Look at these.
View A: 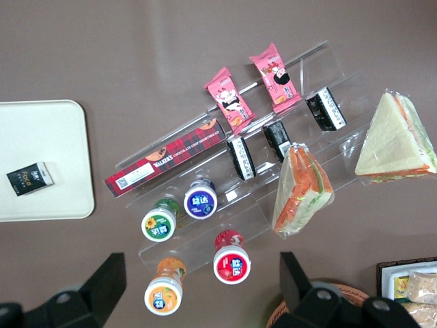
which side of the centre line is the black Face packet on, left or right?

left

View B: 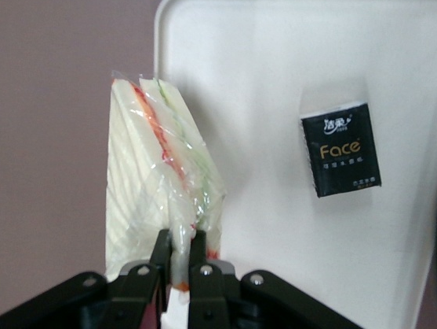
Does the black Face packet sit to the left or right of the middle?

right

